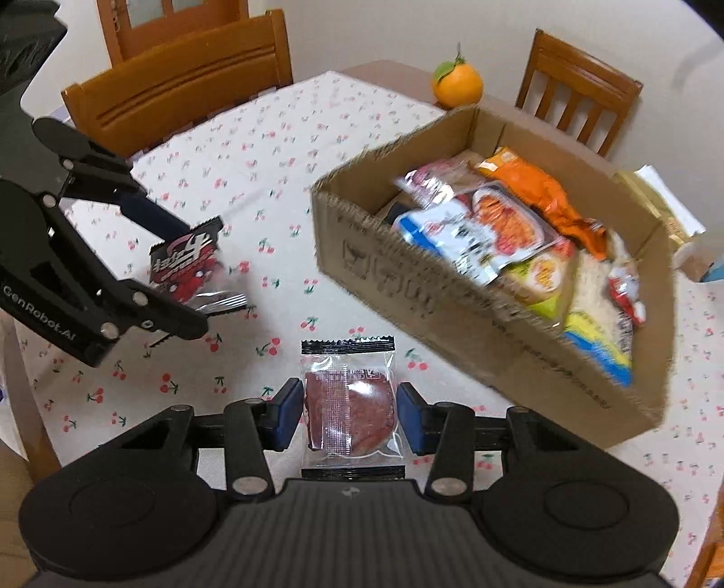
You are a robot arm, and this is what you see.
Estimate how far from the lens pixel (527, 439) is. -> about 6.9 centimetres
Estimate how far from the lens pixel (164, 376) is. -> about 20.5 centimetres
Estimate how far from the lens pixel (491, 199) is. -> about 25.0 centimetres
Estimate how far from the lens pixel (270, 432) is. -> about 9.2 centimetres
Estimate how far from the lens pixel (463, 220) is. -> about 23.3 centimetres
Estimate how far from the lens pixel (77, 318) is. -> about 8.5 centimetres
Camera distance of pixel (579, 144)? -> about 43.2 centimetres
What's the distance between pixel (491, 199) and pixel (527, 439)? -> about 23.0 centimetres
